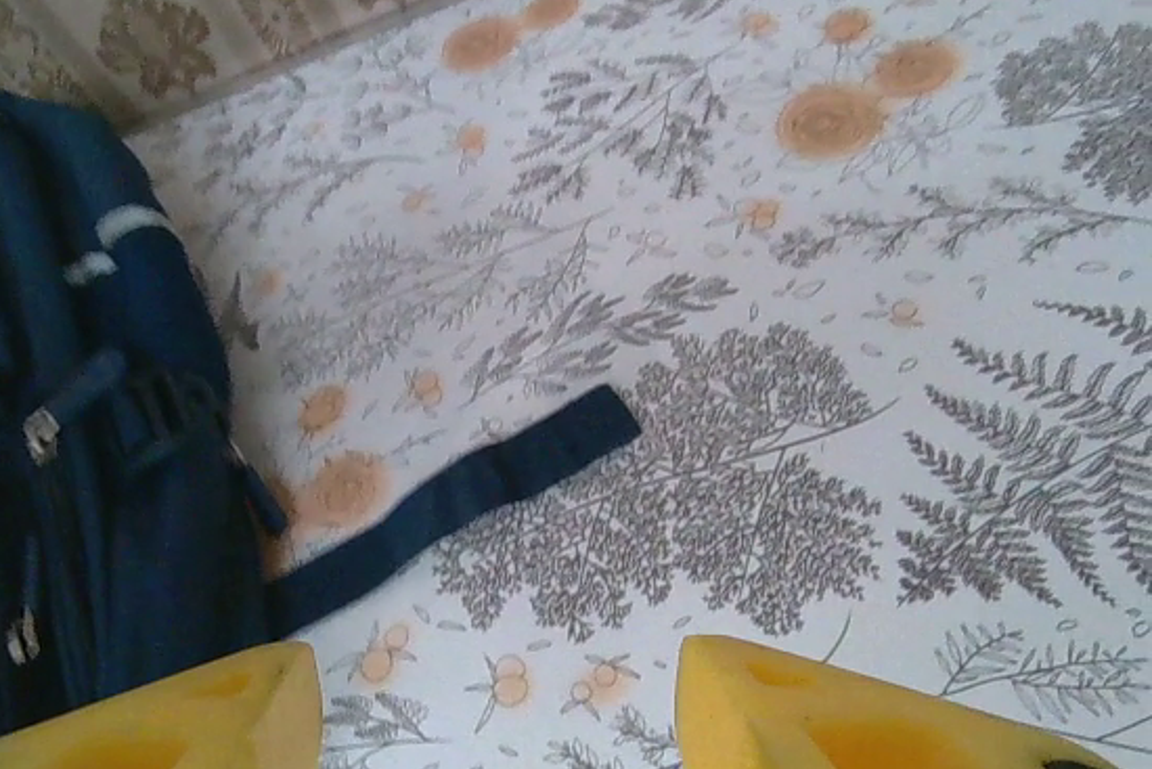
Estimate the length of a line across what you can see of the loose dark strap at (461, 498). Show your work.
Physical size ≈ 14.5 cm
Edge pixels: (274, 607), (623, 405)
Size in pixels = sqrt((623 - 274)^2 + (607 - 405)^2) = 403 px
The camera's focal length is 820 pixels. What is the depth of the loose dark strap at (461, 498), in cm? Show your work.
Depth = focal length * physical size / size in pixels = 820 * 14.5 / 403 = 29.5 cm
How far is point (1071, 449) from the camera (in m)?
0.242
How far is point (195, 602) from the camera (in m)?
0.256
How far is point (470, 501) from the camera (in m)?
0.289
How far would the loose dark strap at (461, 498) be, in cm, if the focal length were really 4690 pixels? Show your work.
Depth = focal length * physical size / size in pixels = 4690 * 14.5 / 403 = 168.7 cm
